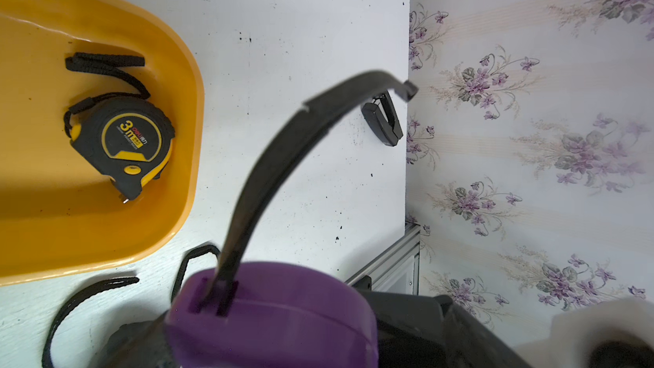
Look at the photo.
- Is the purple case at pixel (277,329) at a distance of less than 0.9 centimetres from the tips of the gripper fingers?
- no
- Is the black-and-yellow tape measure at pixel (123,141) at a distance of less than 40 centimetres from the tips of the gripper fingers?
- yes
